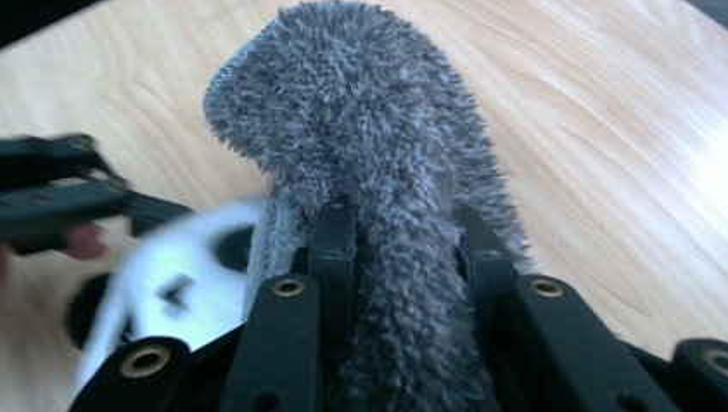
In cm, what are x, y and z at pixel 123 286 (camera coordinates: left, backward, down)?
(7.7, -12.0, 2.6)

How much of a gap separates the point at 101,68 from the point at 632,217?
37.1 cm

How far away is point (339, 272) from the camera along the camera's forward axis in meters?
0.07

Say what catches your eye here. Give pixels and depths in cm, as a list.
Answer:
- grey cloth [379,154]: 8.4 cm

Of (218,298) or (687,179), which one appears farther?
(687,179)

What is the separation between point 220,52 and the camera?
0.28 m

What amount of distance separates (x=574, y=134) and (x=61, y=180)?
0.27m

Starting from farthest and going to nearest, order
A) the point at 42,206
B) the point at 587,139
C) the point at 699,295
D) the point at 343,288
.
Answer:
the point at 587,139 → the point at 699,295 → the point at 42,206 → the point at 343,288

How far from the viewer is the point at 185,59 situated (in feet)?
0.90

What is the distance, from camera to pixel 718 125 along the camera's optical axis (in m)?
0.23

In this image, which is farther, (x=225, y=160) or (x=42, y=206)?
(x=225, y=160)

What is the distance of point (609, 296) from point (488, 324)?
164mm

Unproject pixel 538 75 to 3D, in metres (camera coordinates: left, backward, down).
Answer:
(-0.117, -0.250, -0.087)

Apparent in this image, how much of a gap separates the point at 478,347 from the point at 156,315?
84mm

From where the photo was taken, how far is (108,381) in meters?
0.05

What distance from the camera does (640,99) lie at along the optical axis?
23.9cm

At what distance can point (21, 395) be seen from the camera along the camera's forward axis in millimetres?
201

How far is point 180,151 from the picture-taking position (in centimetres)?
24.8
